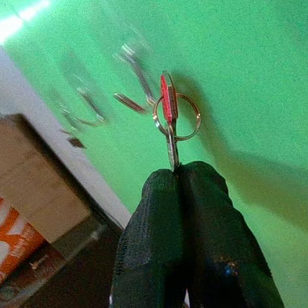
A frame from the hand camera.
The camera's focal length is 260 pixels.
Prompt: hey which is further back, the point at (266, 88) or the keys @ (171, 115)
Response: keys @ (171, 115)

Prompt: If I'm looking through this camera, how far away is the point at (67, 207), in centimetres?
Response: 82.7

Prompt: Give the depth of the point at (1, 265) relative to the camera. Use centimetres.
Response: 80.9

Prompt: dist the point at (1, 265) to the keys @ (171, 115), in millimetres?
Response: 932

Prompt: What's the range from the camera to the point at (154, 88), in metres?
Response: 0.113

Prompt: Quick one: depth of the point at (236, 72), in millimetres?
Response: 75

